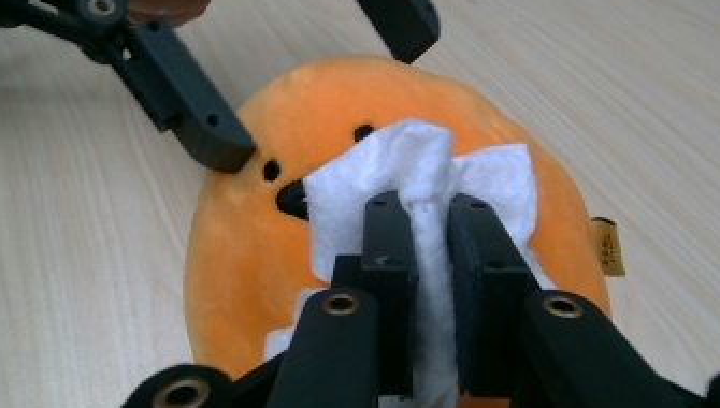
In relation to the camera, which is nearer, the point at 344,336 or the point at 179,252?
the point at 344,336

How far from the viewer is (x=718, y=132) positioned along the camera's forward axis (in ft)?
0.914

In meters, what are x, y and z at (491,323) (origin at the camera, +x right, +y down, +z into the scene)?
(0.020, 0.018, 0.071)

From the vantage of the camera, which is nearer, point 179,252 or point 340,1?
point 179,252

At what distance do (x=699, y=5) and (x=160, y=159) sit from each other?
43.3 cm

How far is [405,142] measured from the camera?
0.098 metres

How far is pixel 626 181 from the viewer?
0.252 meters

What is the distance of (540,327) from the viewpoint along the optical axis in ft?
0.201

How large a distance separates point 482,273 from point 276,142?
0.213ft

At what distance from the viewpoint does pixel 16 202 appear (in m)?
0.231

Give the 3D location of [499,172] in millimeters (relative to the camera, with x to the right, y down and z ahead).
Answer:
(31, -7, 103)

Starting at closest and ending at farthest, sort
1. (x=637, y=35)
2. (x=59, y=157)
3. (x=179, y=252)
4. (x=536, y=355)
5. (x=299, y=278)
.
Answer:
1. (x=536, y=355)
2. (x=299, y=278)
3. (x=179, y=252)
4. (x=59, y=157)
5. (x=637, y=35)

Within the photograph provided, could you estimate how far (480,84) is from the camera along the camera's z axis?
0.976 ft

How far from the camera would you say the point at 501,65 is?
311mm

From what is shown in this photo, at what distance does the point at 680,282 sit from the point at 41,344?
0.278 metres

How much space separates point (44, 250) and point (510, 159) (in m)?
0.211

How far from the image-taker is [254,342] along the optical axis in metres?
0.114

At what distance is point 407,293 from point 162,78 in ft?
0.297

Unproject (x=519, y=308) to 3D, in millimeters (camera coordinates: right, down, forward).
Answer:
(24, 15, 69)

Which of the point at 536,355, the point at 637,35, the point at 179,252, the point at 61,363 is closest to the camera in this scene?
the point at 536,355

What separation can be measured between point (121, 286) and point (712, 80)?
1.255 feet

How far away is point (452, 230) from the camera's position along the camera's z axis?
0.091m
